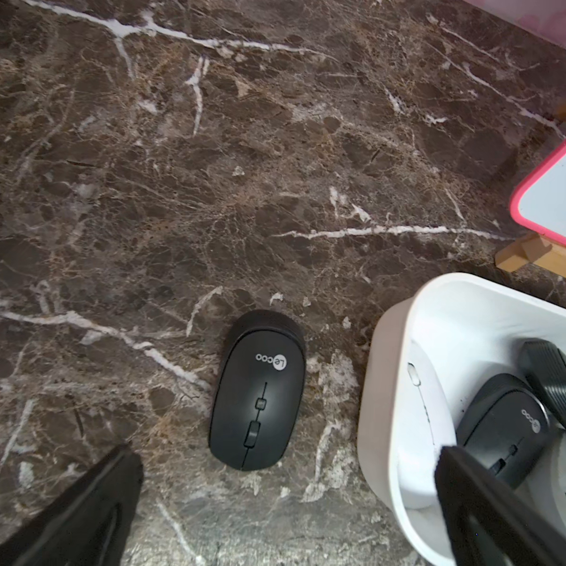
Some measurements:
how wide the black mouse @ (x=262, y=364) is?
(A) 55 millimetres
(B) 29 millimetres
A

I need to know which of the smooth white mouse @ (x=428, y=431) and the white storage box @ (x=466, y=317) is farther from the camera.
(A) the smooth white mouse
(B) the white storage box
B

